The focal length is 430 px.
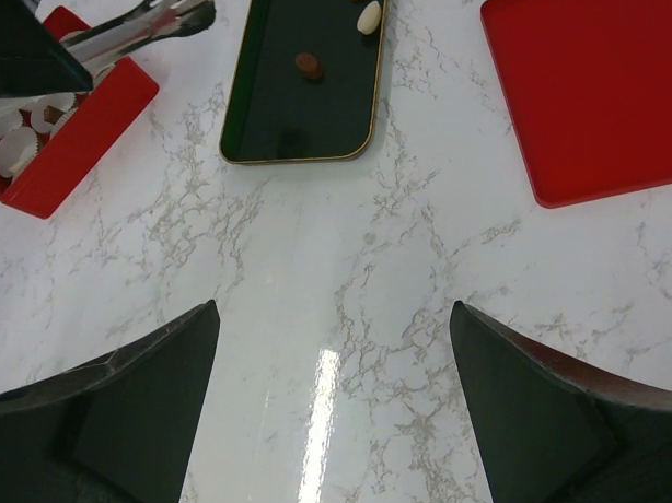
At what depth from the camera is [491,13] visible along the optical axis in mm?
460

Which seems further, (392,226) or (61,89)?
(392,226)

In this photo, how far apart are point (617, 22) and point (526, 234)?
0.771 ft

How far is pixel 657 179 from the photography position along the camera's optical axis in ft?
1.181

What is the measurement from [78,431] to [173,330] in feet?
0.150

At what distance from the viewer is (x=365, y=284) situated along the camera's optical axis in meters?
0.415

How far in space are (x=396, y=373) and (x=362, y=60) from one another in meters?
0.349

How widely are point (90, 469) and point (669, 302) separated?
0.402 m

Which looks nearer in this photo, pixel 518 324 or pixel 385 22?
pixel 518 324

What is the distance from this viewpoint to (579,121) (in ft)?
1.300

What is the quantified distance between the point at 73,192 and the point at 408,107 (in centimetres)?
46.0

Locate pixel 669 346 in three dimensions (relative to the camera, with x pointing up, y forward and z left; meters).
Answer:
(-0.073, 0.325, -0.257)

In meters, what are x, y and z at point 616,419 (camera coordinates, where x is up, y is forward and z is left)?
(-0.025, 0.061, -0.041)

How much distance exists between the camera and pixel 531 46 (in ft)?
1.427

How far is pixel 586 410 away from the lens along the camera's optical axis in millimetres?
69

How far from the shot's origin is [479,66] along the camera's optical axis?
44.7cm

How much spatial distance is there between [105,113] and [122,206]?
124 millimetres

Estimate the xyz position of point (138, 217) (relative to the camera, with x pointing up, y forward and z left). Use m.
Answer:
(0.043, 0.531, 0.246)

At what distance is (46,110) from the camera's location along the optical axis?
1.964ft

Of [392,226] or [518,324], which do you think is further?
[392,226]

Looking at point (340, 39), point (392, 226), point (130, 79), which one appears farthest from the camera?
point (130, 79)

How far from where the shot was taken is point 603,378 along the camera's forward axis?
0.271 feet

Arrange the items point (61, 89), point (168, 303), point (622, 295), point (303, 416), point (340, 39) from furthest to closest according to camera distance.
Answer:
1. point (340, 39)
2. point (168, 303)
3. point (303, 416)
4. point (622, 295)
5. point (61, 89)
